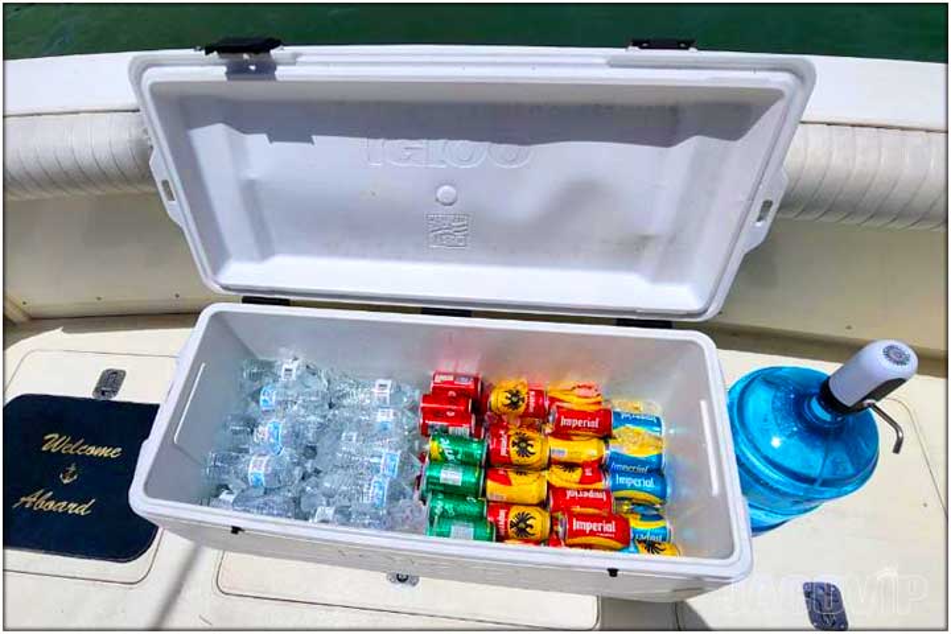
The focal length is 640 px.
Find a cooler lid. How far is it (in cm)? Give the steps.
Location: (474, 173)
Edges: (152, 168), (781, 178)
Span in the image = √((781 − 152)² + (178 − 168)²) = 629 px
Real span ≈ 99.9 cm
Depth = focal length × real span / span in the image = 640 × 99.9 / 629 = 101.6 cm
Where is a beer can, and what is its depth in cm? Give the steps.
Location: (595, 531)
Edges: (559, 526), (629, 535)
Span in the image = √((629 − 559)² + (535 − 526)²) = 71 px
Real span ≈ 11.6 cm
Depth = focal length × real span / span in the image = 640 × 11.6 / 71 = 104.6 cm
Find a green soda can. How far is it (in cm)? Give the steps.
Location: (462, 528)
Edges: (427, 528), (494, 531)
Span in the image = √((494 − 427)² + (531 − 528)²) = 67 px
Real span ≈ 11.3 cm
Depth = focal length × real span / span in the image = 640 × 11.3 / 67 = 107.9 cm
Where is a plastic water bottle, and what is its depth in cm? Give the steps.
Location: (811, 431)
Edges: (744, 494), (904, 344)
Span in the image = √((904 − 744)² + (494 − 344)²) = 219 px
Real span ≈ 35.1 cm
Depth = focal length × real span / span in the image = 640 × 35.1 / 219 = 102.6 cm
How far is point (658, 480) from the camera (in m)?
1.170
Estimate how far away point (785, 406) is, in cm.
105.2
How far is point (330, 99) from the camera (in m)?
0.973
